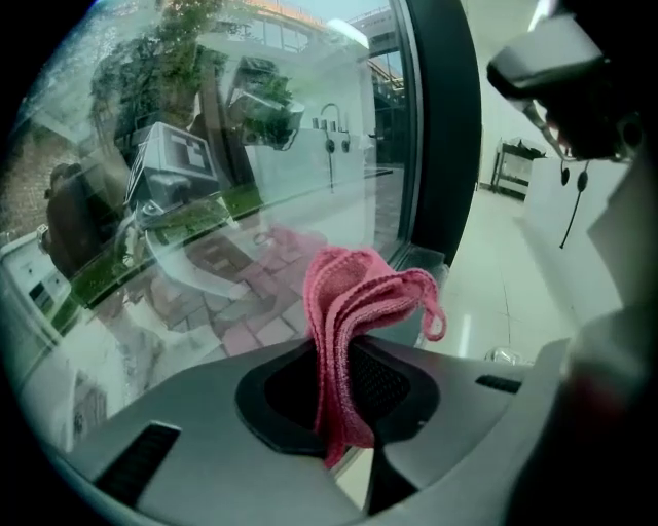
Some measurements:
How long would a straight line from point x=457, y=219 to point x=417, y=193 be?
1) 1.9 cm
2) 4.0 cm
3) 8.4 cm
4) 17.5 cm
3
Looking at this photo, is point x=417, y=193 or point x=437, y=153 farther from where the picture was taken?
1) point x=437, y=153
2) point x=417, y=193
2
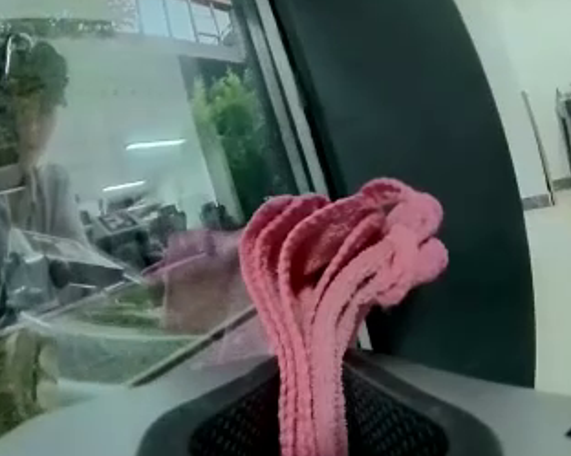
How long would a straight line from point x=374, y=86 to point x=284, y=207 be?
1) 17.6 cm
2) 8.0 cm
2
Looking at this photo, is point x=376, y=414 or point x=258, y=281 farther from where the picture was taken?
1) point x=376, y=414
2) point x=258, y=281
2
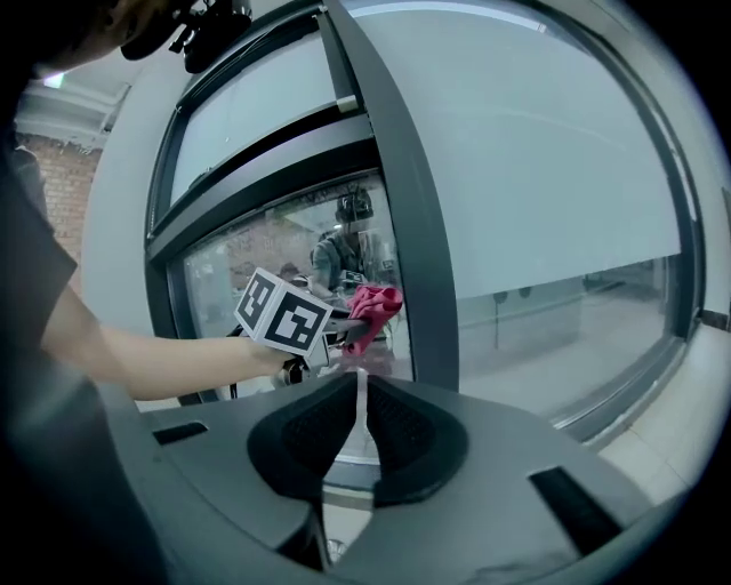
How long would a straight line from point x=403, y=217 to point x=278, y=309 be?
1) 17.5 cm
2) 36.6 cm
1
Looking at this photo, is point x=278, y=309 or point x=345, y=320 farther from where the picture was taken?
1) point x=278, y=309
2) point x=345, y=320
2
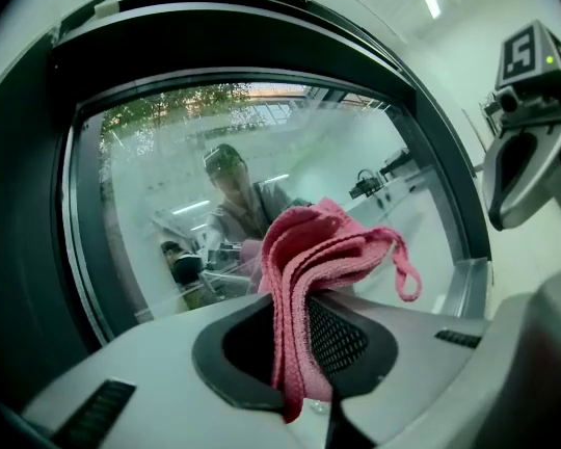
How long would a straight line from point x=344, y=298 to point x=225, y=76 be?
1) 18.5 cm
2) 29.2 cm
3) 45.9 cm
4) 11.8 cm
2
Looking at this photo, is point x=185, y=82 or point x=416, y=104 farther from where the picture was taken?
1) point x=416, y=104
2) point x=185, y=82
1
